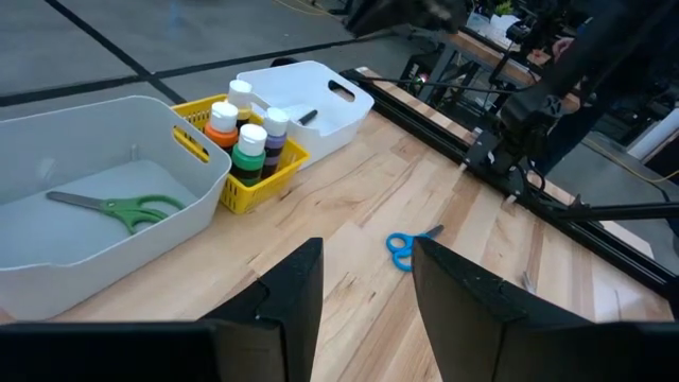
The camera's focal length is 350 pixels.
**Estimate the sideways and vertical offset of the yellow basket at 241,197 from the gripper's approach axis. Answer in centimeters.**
11.7 cm left, 7.2 cm down.

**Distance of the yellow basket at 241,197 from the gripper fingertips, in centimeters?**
27.8 cm.

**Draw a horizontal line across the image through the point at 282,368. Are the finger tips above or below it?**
Above.

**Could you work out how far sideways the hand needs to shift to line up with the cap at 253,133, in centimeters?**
9.9 cm left.

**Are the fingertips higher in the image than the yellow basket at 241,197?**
No.

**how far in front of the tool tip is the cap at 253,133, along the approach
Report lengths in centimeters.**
24.6 cm.

